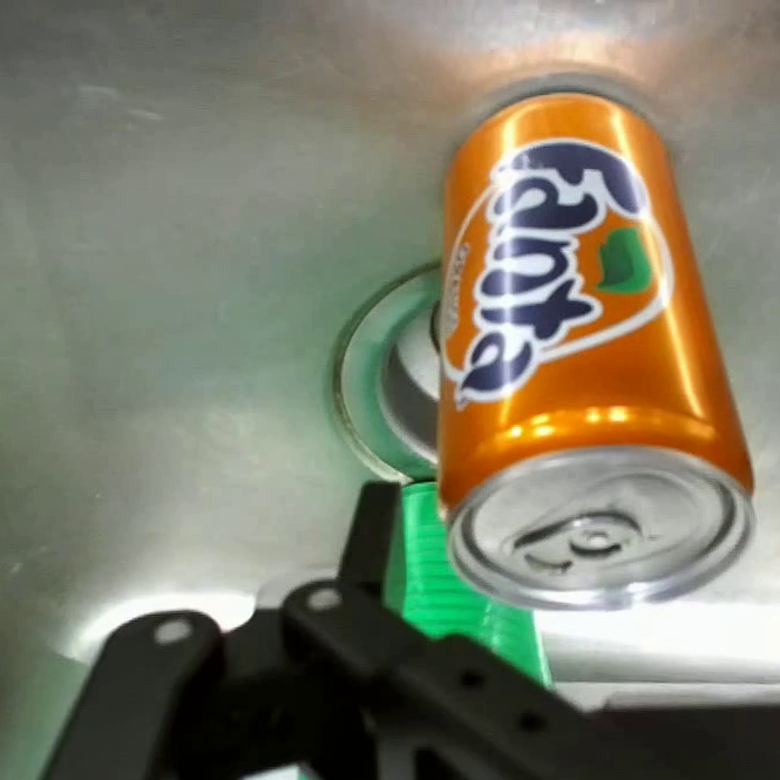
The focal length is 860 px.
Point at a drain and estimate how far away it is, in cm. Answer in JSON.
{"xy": [388, 377], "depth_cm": 28.1}
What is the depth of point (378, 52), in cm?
19.0
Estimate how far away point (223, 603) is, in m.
0.33
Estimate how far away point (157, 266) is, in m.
0.23
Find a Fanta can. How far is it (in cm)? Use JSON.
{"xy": [582, 305], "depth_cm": 15.1}
